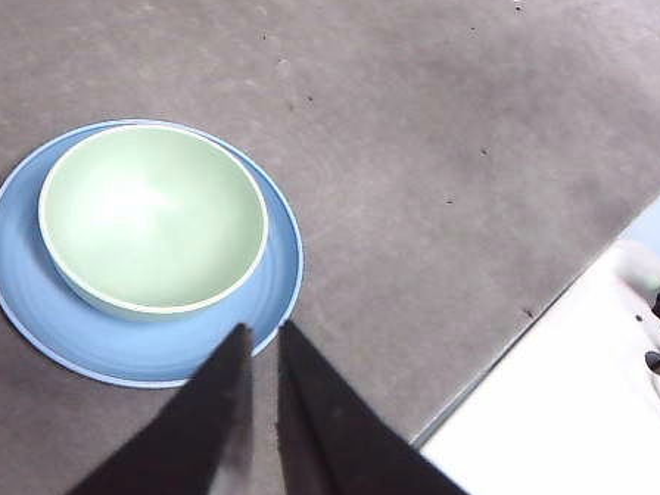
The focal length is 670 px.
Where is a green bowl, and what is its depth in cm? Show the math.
Location: (155, 217)
Edges: (46, 246), (260, 192)
Span in the image = √((260 − 46)² + (246 − 192)²) = 221 px
True span ≈ 13.8 cm
Distance from the camera = focal length × true span / span in the image = 670 × 13.8 / 221 = 41.8 cm
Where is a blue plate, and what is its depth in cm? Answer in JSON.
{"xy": [134, 354], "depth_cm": 39.6}
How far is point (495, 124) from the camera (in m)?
0.627
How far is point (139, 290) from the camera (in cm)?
41.7
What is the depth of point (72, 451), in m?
0.361
